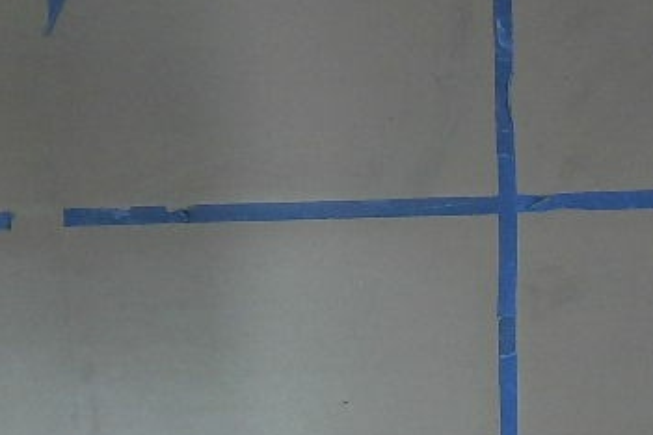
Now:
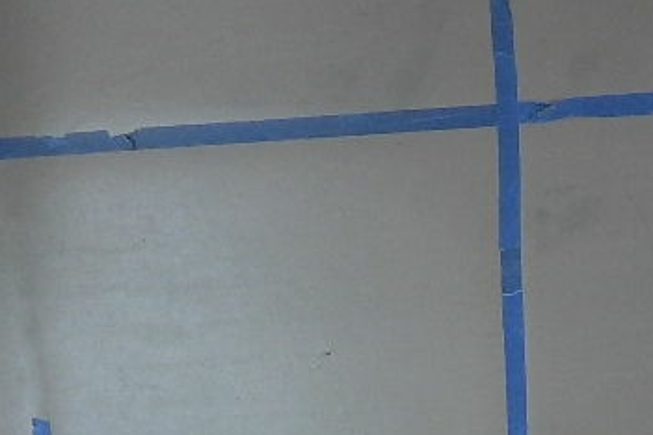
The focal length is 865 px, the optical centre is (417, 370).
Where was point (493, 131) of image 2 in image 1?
[495, 218]
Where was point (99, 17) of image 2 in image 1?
[165, 112]
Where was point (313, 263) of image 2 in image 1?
[337, 324]
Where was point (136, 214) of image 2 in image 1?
[186, 277]
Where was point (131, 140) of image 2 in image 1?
[186, 214]
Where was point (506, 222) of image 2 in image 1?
[504, 294]
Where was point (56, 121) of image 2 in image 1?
[122, 196]
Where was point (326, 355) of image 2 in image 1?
[344, 404]
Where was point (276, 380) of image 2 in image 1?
[299, 424]
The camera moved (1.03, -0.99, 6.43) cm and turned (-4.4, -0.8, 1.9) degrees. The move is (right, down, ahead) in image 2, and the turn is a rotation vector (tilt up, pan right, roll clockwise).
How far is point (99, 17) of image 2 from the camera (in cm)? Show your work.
Match in image 1: (165, 112)
Lens distortion: small
Without the rotation = (165, 112) rotated by (4.4, 0.8, -1.9) degrees = (162, 48)
Shift in x = 162 − 99 = 63 px
Pixels from centre = 162 − 417 = -255 px
Depth = (focal length × move right − pixels from centre × move ahead) / shift = (865 × 1.03 − (-255) × 6.43) / 63 = (890.95 − (-1639.65)) / 63 = 2530.6 / 63 = 40.2 cm
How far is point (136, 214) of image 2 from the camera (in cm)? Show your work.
Match in image 1: (186, 277)
Lens distortion: small
Without the rotation = (186, 277) rotated by (4.4, 0.8, -1.9) degrees = (192, 217)
Shift in x = 192 − 136 = 56 px
Pixels from centre = 192 − 417 = -225 px
Depth = (focal length × move right − pixels from centre × move ahead) / shift = (865 × 1.03 − (-225) × 6.43) / 56 = (890.95 − (-1446.75)) / 56 = 2337.7 / 56 = 41.7 cm
